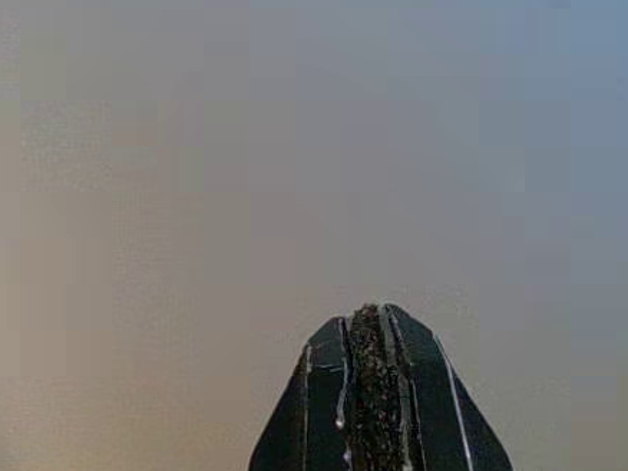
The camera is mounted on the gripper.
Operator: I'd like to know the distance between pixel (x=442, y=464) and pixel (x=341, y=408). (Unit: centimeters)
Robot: That's roughly 1.5 cm.
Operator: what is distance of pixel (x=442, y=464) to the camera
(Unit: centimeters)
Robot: That's 6.7 cm.
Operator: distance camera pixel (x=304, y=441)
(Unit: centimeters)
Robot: Its depth is about 7.2 cm.
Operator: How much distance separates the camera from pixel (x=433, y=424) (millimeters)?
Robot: I'd estimate 72 mm.
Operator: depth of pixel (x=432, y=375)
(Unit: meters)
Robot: Depth: 0.080 m.
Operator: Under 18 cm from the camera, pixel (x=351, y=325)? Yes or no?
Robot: Yes.
